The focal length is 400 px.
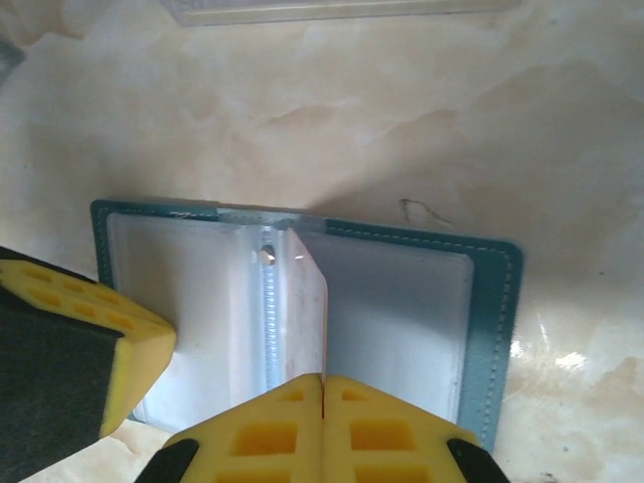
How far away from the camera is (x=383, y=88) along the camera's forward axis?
116 mm

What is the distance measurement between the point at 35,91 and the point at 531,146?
18.3cm

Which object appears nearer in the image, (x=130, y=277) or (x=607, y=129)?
(x=607, y=129)

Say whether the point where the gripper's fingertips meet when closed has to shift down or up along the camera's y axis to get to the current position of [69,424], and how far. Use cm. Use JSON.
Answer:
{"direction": "down", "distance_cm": 1.8}

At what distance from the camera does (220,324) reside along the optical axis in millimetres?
147

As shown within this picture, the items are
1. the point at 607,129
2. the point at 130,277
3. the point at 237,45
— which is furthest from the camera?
the point at 130,277

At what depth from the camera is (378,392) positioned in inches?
3.15

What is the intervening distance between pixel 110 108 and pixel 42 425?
0.359 feet

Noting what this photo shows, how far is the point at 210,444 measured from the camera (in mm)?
62

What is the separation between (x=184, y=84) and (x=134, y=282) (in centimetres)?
7.9

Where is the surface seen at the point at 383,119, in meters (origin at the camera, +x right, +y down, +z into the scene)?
(0.018, -0.038, 0.118)

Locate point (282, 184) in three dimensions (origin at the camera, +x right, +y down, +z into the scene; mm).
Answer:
(-13, -21, 134)

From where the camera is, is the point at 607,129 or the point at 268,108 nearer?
the point at 607,129

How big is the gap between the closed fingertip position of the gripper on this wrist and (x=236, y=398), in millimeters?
74

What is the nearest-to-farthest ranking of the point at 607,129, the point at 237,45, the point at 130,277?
1. the point at 607,129
2. the point at 237,45
3. the point at 130,277

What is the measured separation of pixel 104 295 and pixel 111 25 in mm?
98

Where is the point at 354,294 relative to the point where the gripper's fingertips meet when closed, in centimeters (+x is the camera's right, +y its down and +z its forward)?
(1.0, -1.9, 3.8)

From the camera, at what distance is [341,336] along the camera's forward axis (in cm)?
13.5

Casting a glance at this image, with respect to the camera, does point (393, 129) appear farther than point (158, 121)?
No

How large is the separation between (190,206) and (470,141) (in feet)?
0.321

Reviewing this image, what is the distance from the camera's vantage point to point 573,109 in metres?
0.103

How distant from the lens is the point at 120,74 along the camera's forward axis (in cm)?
14.3

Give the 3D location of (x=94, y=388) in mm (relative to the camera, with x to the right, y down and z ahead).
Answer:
(-69, 43, 118)

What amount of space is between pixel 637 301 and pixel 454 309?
0.049 metres

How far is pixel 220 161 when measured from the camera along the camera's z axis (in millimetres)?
139

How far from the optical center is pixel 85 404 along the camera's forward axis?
0.118m

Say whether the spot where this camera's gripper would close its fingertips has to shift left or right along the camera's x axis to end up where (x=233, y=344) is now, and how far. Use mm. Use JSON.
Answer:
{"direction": "left", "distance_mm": 34}
